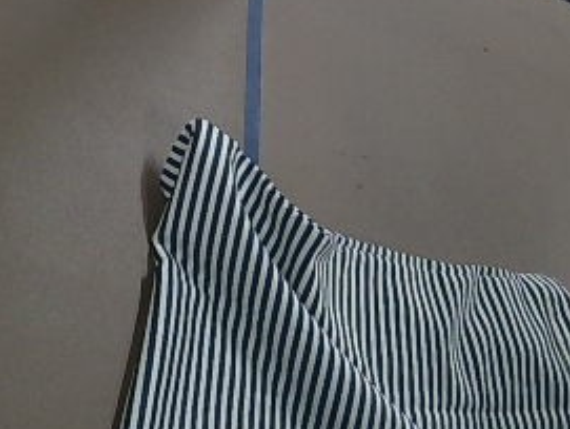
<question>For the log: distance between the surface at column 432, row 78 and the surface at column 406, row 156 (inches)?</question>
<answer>It comes to 2.7 inches.</answer>
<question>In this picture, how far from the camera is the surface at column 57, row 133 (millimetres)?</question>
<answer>About 468 millimetres from the camera.</answer>
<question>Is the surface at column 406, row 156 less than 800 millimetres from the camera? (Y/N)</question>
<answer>Y</answer>
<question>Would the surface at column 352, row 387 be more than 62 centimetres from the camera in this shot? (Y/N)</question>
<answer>N</answer>
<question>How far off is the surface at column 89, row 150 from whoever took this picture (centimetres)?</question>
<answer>It's 47.5 centimetres away.</answer>
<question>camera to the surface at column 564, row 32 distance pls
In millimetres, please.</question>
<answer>Estimated at 752 millimetres.</answer>
